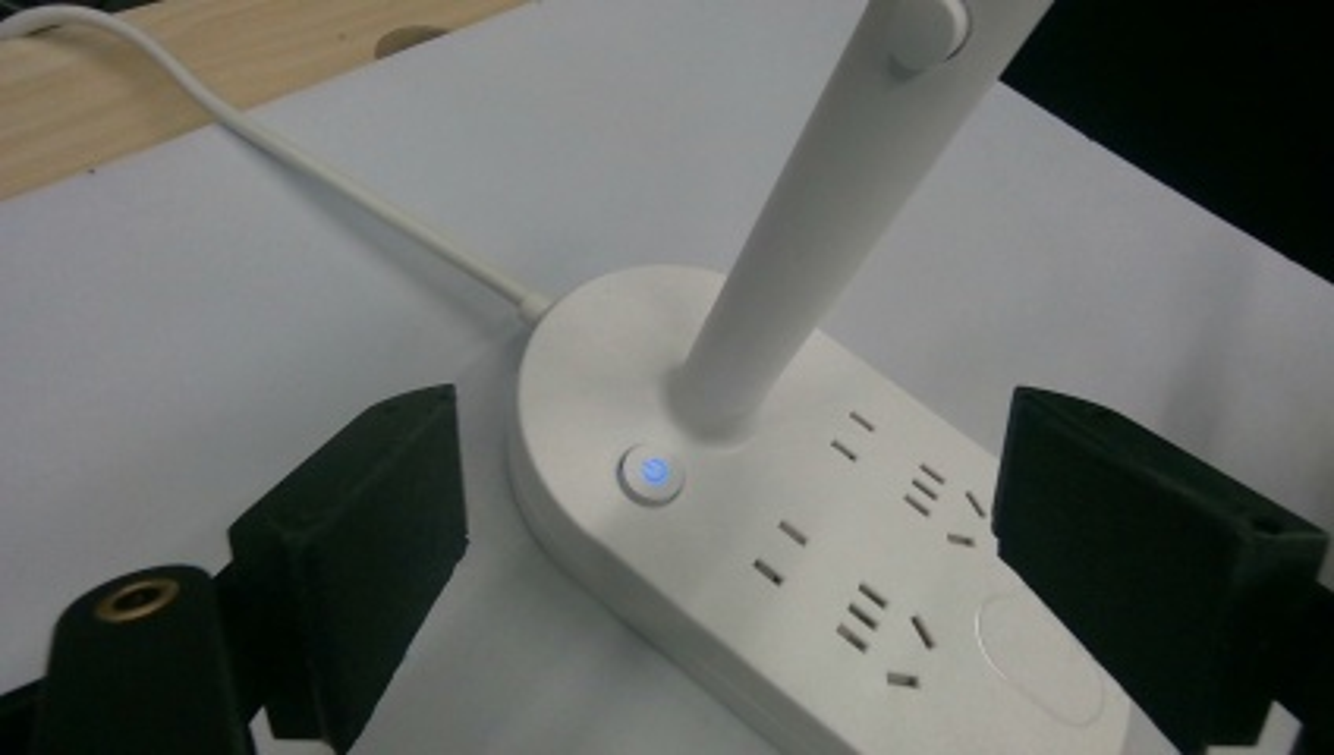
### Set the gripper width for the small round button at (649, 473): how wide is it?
Approx. 0.015m.

